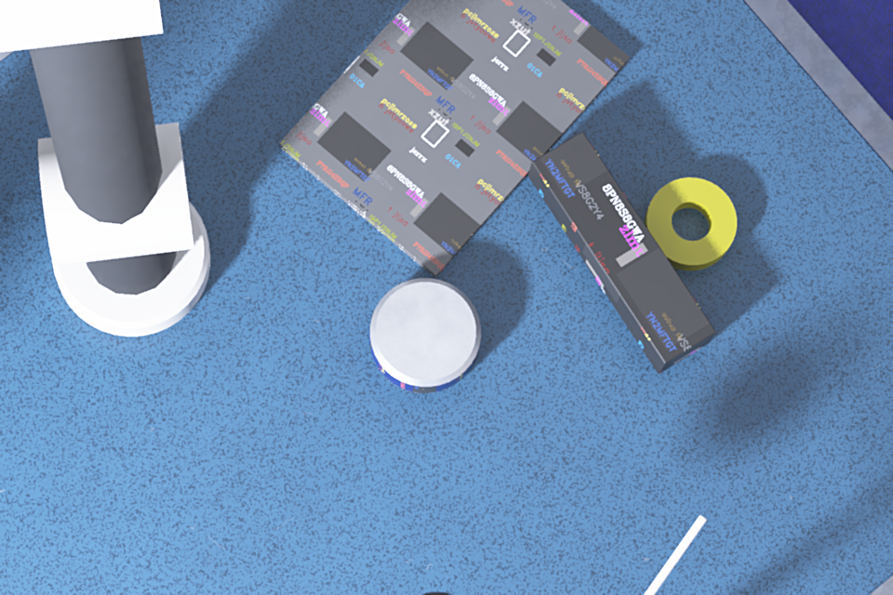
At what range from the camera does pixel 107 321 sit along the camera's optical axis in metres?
2.150

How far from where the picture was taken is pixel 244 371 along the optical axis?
7.152ft

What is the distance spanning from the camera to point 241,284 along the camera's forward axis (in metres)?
2.196

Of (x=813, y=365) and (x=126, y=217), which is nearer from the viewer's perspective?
(x=126, y=217)

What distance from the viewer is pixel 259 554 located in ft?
7.047

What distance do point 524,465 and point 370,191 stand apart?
9.64 inches

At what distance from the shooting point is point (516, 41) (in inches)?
88.25

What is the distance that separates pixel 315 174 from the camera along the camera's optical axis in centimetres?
221.8

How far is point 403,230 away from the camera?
2.202 metres

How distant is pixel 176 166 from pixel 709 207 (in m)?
0.464

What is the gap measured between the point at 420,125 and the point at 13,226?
12.88 inches

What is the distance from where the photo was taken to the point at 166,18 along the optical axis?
224.2cm

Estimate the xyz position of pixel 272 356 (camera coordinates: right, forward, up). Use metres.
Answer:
(-0.135, 2.184, -0.046)

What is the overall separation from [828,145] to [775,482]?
0.906 feet

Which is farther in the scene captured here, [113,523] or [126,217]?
[113,523]

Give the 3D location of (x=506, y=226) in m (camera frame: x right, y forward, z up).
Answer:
(0.047, 2.217, 0.056)
